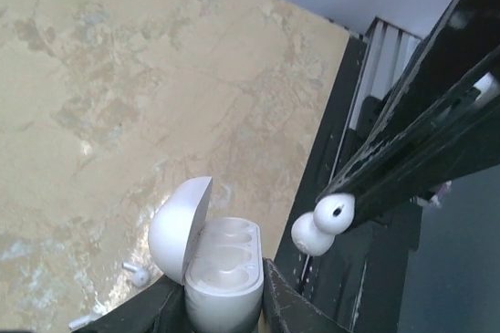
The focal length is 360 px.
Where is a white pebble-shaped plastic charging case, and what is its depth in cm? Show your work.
Location: (211, 257)
Edges: (175, 190), (254, 327)
Apparent size = sqrt((254 - 175)^2 + (327 - 190)^2) = 158 px
Physical size: about 4.9 cm
Depth = focal length * physical size / apparent size = 360 * 4.9 / 158 = 11.2 cm
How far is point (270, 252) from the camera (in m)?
0.397
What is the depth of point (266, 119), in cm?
47.5
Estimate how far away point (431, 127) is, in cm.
9.8
